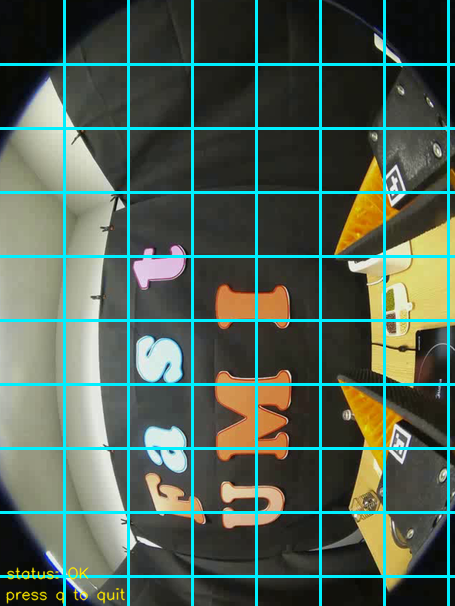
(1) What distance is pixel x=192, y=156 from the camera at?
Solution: Somewhere near 78.8cm.
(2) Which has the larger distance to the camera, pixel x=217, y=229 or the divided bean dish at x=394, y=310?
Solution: Pixel x=217, y=229 sits farther back.
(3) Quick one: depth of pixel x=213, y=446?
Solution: 75.9cm or so.
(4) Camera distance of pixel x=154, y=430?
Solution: 80.2cm, roughly.
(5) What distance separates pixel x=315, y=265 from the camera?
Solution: Close to 82.8cm.
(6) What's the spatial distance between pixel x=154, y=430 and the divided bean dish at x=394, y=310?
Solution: About 110.2cm, straight-line.
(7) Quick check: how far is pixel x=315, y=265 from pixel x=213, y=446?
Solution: Somewhere around 85.1cm.
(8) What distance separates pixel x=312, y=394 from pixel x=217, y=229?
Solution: My estimate is 77.6cm.
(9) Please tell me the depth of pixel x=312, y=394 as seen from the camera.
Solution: Roughly 74.6cm.
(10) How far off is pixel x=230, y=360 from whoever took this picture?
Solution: It's 80.5cm away.
